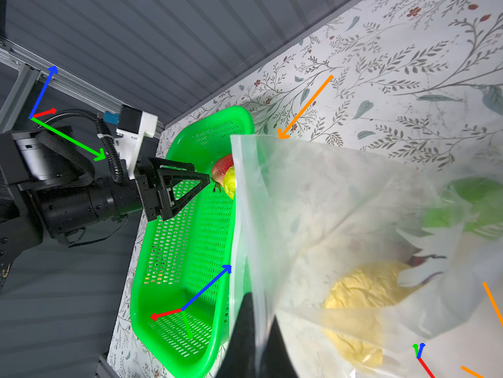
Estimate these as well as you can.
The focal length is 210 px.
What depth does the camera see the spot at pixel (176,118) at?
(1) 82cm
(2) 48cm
1
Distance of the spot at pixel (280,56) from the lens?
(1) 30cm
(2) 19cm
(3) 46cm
3
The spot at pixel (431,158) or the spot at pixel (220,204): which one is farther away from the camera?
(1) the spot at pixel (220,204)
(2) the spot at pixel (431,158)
1
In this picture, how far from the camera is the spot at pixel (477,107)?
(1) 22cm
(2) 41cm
1
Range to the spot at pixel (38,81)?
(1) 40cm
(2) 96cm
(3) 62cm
3
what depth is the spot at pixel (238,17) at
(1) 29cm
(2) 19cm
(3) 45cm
3
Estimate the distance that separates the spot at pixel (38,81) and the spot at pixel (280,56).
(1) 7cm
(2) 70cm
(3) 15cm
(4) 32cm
2
